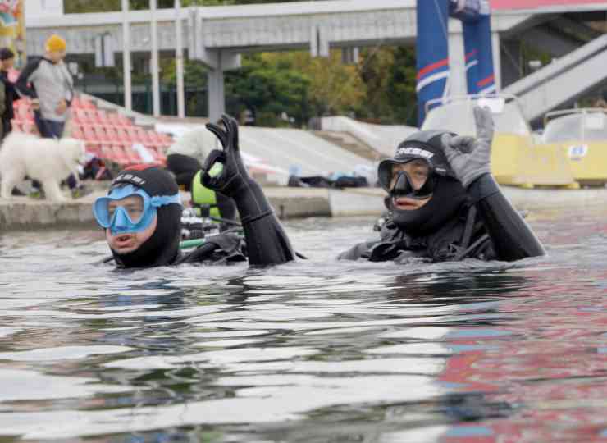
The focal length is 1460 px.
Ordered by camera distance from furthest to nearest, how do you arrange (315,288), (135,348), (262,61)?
(262,61) → (315,288) → (135,348)

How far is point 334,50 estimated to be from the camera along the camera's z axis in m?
67.3

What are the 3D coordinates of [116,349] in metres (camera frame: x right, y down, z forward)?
(-0.62, 0.43, 4.88)

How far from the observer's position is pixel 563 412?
3.24m

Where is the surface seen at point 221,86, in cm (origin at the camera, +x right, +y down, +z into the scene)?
(-323, -529, 5738)

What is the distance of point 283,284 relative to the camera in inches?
301

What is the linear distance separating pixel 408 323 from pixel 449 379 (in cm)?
155

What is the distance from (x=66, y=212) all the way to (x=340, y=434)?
48.3ft

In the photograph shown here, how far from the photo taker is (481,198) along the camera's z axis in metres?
7.68

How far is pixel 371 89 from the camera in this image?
7338cm

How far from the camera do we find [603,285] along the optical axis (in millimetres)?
6754

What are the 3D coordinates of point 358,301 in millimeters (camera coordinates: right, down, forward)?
(240, 352, 6441)

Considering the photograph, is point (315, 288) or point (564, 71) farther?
point (564, 71)

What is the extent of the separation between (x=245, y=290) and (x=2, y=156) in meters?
11.0

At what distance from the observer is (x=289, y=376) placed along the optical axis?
405cm

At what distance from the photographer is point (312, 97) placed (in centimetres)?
6638

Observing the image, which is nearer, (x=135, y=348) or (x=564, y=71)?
(x=135, y=348)

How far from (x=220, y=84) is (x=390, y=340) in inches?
2080

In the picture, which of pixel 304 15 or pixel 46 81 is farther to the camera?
pixel 304 15

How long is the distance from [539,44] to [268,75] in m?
12.0

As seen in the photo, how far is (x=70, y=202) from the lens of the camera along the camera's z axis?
58.1 feet

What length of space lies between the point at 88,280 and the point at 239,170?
3.83 ft

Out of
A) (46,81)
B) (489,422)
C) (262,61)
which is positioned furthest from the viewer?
(262,61)
